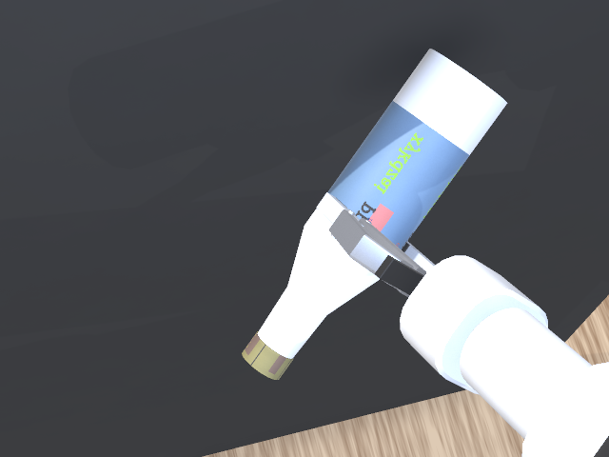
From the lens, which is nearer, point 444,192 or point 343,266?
point 343,266

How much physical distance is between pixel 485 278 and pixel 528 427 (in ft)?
0.29

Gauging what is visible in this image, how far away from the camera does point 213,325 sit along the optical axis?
1.14 m

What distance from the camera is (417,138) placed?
0.69m

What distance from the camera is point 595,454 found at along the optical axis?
50.0 centimetres

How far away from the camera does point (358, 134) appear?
814mm

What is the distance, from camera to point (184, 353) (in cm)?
119.8

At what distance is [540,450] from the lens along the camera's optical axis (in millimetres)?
525

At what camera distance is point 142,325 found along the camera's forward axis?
107.7cm

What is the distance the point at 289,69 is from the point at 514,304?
0.682ft

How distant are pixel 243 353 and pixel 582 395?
277mm

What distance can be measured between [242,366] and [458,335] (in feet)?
2.40

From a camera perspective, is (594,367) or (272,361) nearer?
(594,367)

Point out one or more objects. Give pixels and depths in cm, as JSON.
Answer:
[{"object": "bottle", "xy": [380, 196], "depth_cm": 69.7}]

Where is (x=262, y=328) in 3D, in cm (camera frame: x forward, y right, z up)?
(73.7, -2.8, -6.5)

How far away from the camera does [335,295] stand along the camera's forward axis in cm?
71.8

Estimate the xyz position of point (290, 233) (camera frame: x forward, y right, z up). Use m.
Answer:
(0.959, -0.012, -0.004)

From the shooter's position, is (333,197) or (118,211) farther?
(118,211)
